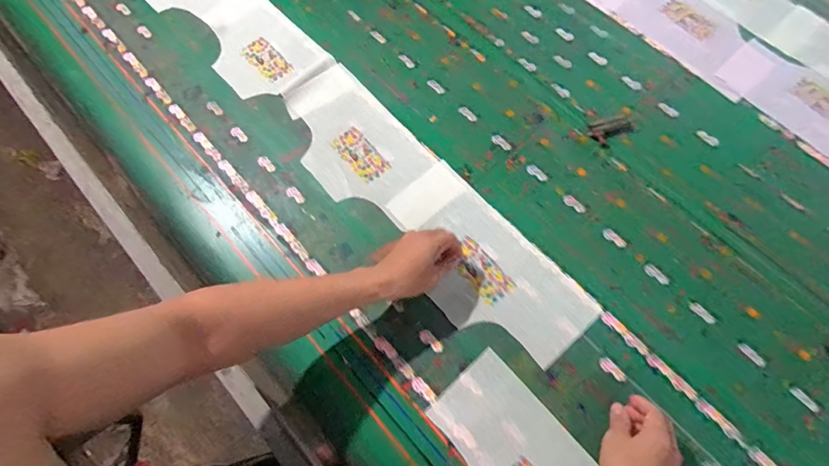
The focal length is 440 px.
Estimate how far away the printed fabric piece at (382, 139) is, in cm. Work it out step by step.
Endpoints: (292, 89), (431, 220)
Actual span ≈ 31.0 cm
Span in pixels = √((431 - 292)² + (220 - 89)²) = 191 px
Depth = focal length × actual span / span in pixels = 440 × 31.0 / 191 = 71.4 cm
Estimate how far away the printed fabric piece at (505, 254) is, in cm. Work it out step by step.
Endpoints: (395, 194), (566, 350)
Actual span ≈ 33.6 cm
Span in pixels = √((566 - 395)² + (350 - 194)²) = 231 px
Depth = focal length × actual span / span in pixels = 440 × 33.6 / 231 = 64.0 cm
